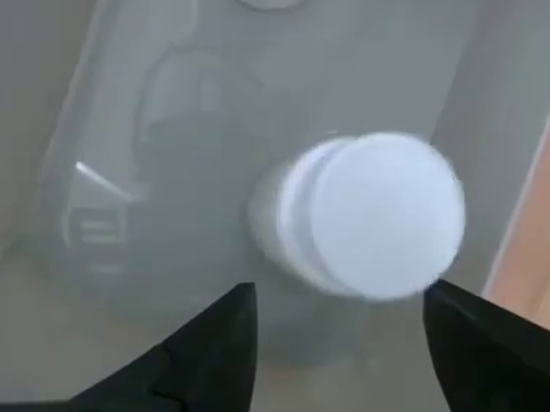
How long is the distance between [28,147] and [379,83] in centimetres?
11.5

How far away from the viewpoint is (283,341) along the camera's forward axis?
0.542 ft

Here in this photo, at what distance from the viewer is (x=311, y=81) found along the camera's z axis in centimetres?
15.7

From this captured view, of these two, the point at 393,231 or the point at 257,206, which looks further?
the point at 257,206

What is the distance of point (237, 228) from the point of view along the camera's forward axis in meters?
0.158

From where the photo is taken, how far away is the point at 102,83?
0.148 metres

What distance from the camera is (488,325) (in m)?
0.077

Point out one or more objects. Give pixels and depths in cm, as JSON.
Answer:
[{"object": "pill bottle", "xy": [360, 219], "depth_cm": 9.4}]

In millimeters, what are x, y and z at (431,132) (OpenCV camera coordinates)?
(56, -26, 165)

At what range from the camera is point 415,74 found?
16.2cm

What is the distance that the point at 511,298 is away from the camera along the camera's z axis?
0.175m

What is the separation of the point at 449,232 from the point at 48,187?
0.119 metres

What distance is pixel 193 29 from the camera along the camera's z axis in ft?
0.493

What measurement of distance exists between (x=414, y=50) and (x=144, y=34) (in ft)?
0.294

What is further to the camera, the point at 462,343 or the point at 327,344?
the point at 327,344

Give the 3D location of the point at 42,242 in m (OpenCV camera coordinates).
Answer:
(-0.073, 0.012, 0.150)

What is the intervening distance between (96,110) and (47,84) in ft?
0.052

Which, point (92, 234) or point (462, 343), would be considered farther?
point (92, 234)
